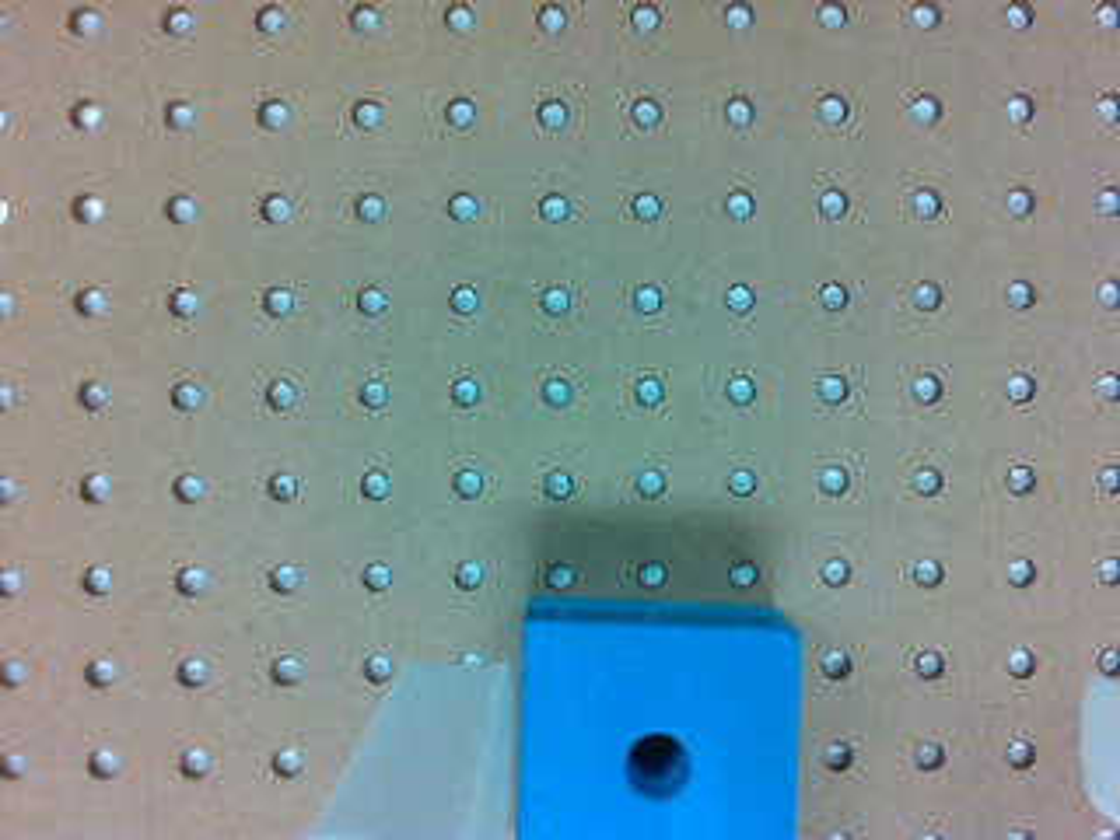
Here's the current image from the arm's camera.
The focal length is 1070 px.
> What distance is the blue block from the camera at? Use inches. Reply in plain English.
From the lens, the blue block is about 10.4 inches away.
